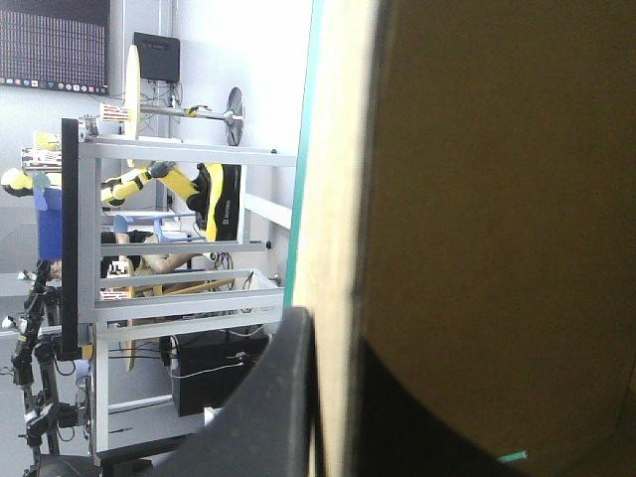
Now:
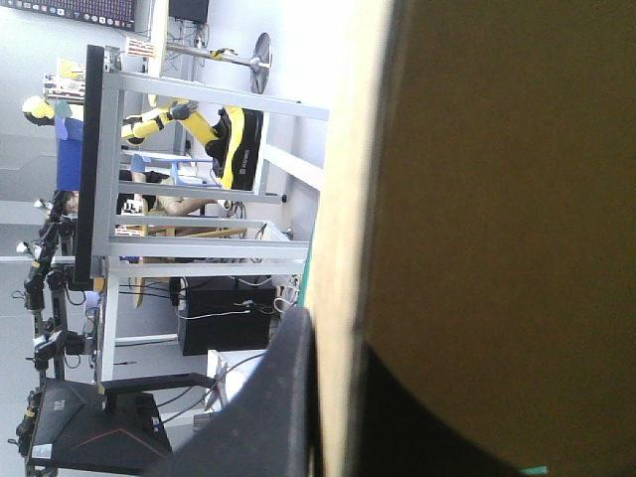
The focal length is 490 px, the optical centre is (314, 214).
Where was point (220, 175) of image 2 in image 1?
[203, 228]
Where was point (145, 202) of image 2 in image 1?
[130, 262]
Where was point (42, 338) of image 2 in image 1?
[33, 413]
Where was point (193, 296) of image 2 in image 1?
[184, 354]
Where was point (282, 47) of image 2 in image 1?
[254, 99]
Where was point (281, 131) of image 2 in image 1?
[259, 180]
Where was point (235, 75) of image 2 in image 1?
[210, 129]
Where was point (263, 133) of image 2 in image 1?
[242, 183]
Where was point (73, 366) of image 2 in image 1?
[67, 439]
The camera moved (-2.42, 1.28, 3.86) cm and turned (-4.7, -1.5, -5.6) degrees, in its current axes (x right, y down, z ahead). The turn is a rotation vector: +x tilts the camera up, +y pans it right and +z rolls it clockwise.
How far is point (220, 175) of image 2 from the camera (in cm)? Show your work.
Same point in image 1: (203, 228)
Lens distortion: small
Without the rotation = (203, 228) rotated by (4.7, 1.5, 5.6) degrees = (217, 178)
Disparity in x = 217 - 220 = -3 px, too small to triangulate
Depth by eye ≈ 362.6 cm
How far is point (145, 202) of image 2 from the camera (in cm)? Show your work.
Same point in image 1: (130, 262)
Lens distortion: small
Without the rotation = (130, 262) rotated by (4.7, 1.5, 5.6) degrees = (143, 204)
Disparity in x = 143 - 145 = -2 px, too small to triangulate
Depth by eye ≈ 362.3 cm
